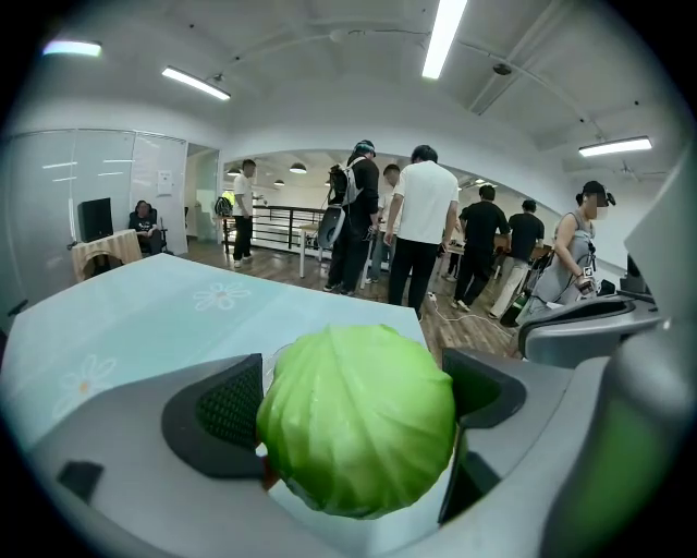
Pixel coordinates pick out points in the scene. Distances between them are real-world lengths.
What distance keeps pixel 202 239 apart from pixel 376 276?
4.22m

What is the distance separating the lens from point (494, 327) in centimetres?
166.2

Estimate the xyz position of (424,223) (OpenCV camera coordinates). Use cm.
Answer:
(58.3, -41.8, 119.7)

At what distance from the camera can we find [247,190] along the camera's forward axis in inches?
82.93

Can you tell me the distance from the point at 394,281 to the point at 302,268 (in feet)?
4.33

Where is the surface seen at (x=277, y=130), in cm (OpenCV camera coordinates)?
(-139.6, -282.0, 237.2)

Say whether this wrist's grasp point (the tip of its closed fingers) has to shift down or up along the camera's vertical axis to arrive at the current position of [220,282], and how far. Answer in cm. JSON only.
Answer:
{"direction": "up", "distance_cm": 3.6}

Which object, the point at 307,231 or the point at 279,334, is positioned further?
the point at 307,231

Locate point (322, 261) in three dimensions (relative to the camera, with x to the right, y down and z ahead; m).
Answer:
(-0.515, -0.305, 3.083)

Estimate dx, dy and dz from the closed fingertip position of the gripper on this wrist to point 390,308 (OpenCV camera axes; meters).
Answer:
(0.101, 0.033, 0.321)

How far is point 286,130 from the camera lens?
7.745 ft

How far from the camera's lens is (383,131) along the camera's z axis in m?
2.19

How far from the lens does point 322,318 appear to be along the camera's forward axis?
357mm

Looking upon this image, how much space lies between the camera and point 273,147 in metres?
2.51

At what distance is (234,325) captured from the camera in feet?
0.93

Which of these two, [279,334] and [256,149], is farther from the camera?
[256,149]

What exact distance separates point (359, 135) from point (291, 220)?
1990 mm

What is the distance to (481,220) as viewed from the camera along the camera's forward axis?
5.401 feet

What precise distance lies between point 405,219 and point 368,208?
408 mm

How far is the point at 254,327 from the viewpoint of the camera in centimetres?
29.2

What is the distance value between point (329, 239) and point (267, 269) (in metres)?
1.31

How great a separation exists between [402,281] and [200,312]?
1383 millimetres

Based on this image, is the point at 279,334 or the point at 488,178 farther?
the point at 488,178

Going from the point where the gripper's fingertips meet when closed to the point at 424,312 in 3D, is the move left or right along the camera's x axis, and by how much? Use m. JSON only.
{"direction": "right", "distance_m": 0.893}

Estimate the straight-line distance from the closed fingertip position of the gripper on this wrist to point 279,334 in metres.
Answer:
0.23

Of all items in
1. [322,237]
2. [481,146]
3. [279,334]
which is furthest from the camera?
[481,146]

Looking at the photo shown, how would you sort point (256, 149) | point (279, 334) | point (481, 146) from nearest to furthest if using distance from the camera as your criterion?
point (279, 334)
point (481, 146)
point (256, 149)
